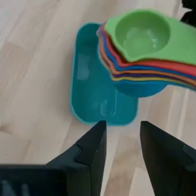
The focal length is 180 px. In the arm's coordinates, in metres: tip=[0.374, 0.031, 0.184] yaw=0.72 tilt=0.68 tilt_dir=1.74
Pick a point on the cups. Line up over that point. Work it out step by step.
Cups: at (142, 38)
Where the gripper would land: (67, 131)
Offset right in the image ≈ 0.035 m
Offset up in the image ≈ 0.082 m
Image right, in the arm's axes = (cos(yaw), sin(yaw)) = (cos(0.72), sin(0.72)) = (0.752, 0.659)
Image up, in the arm's axes = (-sin(yaw), cos(yaw)) = (-0.659, 0.752)
Move = offset right × image right + offset up × image up = 0.035 × (0.752, 0.659) + 0.082 × (-0.659, 0.752) = (-0.028, 0.085) m
New position = tip + move = (0.374, 0.031) + (-0.028, 0.085) = (0.346, 0.116) m
Distance to move = √((-0.028)² + 0.085²) = 0.089 m
Lined up before moving (within 0.02 m)? 0.089 ≥ 0.02, so no
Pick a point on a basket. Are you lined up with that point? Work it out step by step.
Basket: at (96, 101)
Where the gripper would land: (67, 131)
Offset right in the image ≈ 0.049 m
Offset up in the image ≈ 0.053 m
Image right, in the arm's axes = (cos(yaw), sin(yaw)) = (cos(0.72), sin(0.72)) = (0.752, 0.659)
Image up, in the arm's axes = (-sin(yaw), cos(yaw)) = (-0.659, 0.752)
Move = offset right × image right + offset up × image up = 0.049 × (0.752, 0.659) + 0.053 × (-0.659, 0.752) = (0.002, 0.072) m
New position = tip + move = (0.374, 0.031) + (0.002, 0.072) = (0.376, 0.103) m
Distance to move = √(0.002² + 0.072²) = 0.072 m
Lined up (within 0.02 m)? 0.072 ≥ 0.02, so no
